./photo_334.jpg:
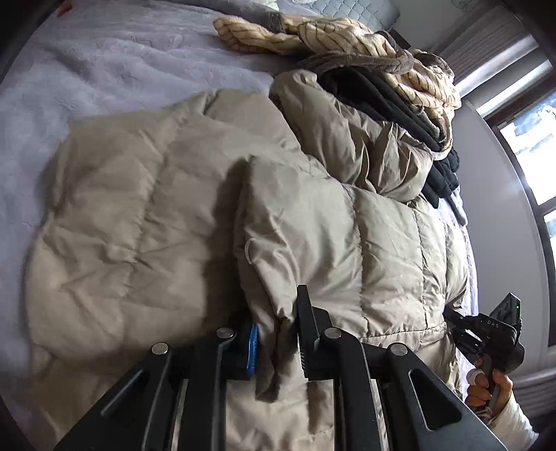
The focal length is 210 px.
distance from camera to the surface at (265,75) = 27.2 cm
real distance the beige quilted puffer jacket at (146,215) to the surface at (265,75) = 30.3 cm
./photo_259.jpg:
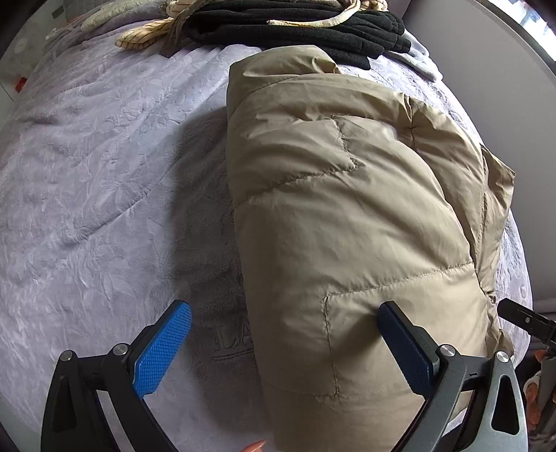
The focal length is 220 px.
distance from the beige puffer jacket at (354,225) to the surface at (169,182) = 20.9 cm
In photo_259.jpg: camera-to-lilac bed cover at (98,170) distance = 21.8 cm
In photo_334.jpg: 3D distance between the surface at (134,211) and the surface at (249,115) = 11.7 cm
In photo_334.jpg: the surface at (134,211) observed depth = 9.9 cm
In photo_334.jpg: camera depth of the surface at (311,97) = 17.3 cm
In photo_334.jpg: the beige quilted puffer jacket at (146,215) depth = 10.2 cm
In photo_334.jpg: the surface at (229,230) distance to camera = 12.1 cm
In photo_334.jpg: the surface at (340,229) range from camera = 14.4 cm
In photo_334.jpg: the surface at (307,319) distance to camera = 8.9 cm
